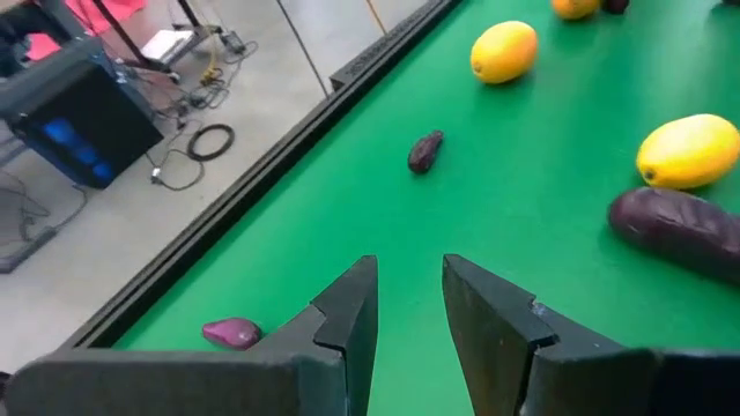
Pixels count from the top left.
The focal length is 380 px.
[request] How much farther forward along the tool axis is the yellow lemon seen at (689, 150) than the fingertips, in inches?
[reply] 6 inches
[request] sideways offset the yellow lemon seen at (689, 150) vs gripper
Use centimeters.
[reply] right by 21 centimeters
